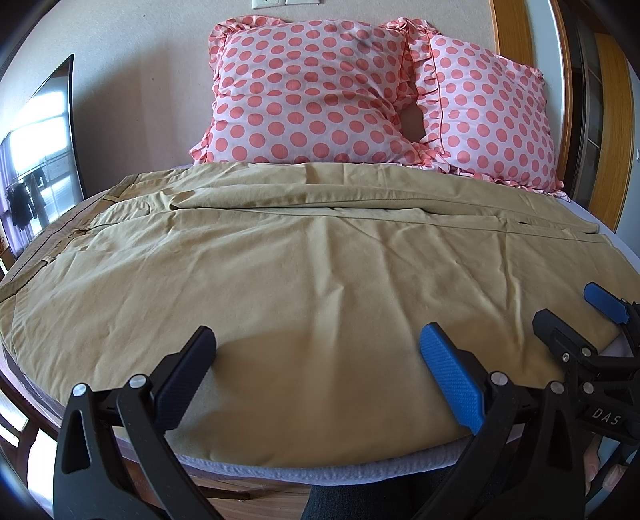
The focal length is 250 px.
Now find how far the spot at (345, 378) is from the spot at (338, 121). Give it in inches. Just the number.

16.7

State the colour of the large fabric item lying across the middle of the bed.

It is tan.

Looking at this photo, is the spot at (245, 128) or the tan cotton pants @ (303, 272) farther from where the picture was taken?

spot at (245, 128)

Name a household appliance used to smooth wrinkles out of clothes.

An iron

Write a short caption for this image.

Tan fabric spread on a bed

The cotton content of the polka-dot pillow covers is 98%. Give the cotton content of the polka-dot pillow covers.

98%

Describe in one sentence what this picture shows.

A wide-angle view of a bed with a large piece of tan fabric spread over it, two ruffled polka-dot pillows at the far end, and black gripper arms with some blue pads in the foreground.

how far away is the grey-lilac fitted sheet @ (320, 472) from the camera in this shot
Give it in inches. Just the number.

2.6

